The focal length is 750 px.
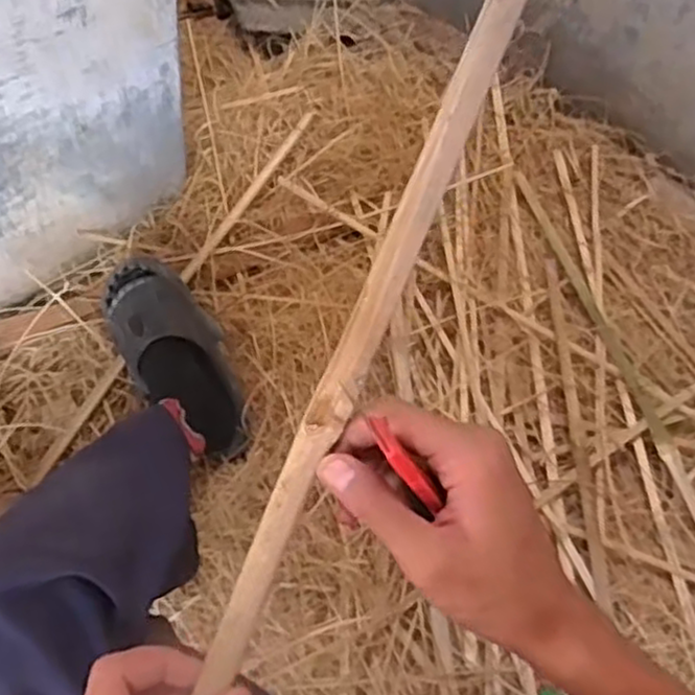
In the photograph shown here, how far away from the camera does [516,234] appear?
1.202 metres

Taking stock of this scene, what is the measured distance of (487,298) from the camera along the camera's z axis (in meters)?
1.122

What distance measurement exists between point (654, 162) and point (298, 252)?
63.5 centimetres

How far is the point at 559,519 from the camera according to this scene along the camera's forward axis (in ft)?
3.188

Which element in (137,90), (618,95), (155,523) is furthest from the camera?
(618,95)

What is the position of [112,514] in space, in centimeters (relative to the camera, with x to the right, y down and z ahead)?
(-20.3, 14.3, 63.7)

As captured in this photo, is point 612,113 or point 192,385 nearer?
point 192,385

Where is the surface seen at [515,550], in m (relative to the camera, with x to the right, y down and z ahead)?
(0.074, 0.090, 0.361)

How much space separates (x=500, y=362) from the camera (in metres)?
1.078

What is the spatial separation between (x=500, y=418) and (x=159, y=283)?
1.579 feet

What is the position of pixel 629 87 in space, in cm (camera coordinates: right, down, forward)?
(46.8, -44.0, 129.2)

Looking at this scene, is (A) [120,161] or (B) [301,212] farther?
(B) [301,212]

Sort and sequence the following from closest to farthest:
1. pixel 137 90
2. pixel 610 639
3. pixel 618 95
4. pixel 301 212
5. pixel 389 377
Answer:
1. pixel 610 639
2. pixel 137 90
3. pixel 389 377
4. pixel 301 212
5. pixel 618 95

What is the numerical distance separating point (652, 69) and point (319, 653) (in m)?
1.021

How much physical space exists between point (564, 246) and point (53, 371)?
2.568 ft

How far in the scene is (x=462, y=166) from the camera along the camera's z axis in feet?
4.044

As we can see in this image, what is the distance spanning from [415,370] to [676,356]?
1.255ft

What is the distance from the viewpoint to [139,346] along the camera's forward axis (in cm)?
92.1

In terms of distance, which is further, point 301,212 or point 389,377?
point 301,212

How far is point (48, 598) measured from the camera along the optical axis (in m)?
0.497

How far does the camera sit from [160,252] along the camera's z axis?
42.31 inches

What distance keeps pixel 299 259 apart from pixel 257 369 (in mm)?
208

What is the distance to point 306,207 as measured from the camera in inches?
45.59
